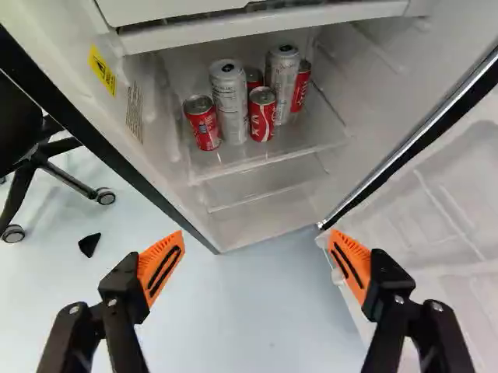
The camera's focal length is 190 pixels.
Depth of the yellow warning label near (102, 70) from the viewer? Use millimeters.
151 mm
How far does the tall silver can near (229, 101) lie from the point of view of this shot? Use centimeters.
32.8 cm
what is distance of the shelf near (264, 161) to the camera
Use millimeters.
411 mm
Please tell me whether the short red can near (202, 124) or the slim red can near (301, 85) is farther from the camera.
The slim red can
